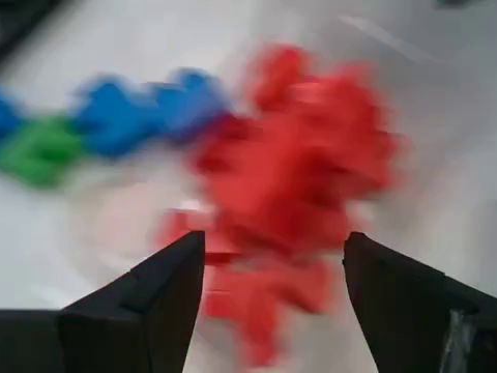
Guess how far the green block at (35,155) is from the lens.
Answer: Looks like 27.1 centimetres.
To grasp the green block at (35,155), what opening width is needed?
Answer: Close to 6.0 centimetres.
